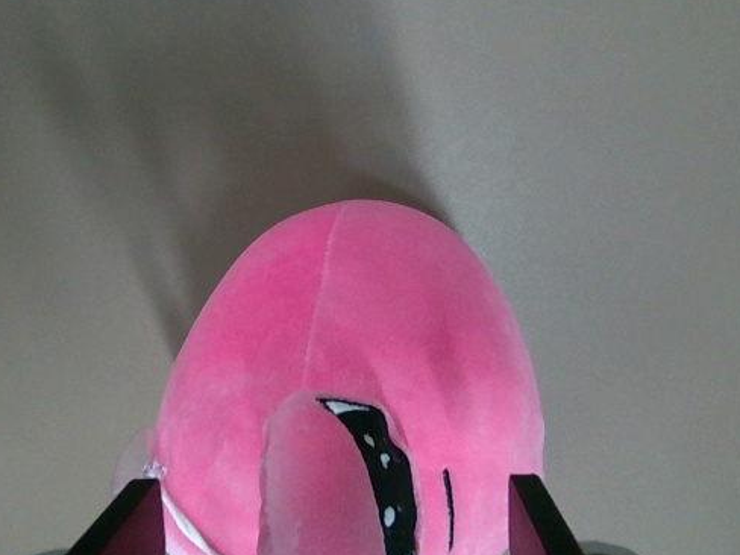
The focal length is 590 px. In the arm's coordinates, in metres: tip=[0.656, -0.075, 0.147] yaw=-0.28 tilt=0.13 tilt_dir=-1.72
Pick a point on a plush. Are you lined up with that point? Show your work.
Plush: at (335, 443)
Going straight down, the gripper lands at: (336, 485)
Error right in the picture ≈ 0.001 m
Error up in the picture ≈ 0.019 m
Picture right, in the arm's axes = (cos(yaw), sin(yaw)) = (cos(-0.28), sin(-0.28)) = (0.961, -0.276)
Picture up, in the arm's axes = (-sin(yaw), cos(yaw)) = (0.276, 0.961)
Move = error right · picture right + error up · picture up = 0.001 · (0.961, -0.276) + 0.019 · (0.276, 0.961) = (0.006, 0.018) m
New position = tip + move = (0.656, -0.075) + (0.006, 0.018) = (0.662, -0.057) m
Distance to move = √(0.006² + 0.018²) = 0.019 m
Lined up (within 0.02 m)? 0.019 < 0.02, so yes
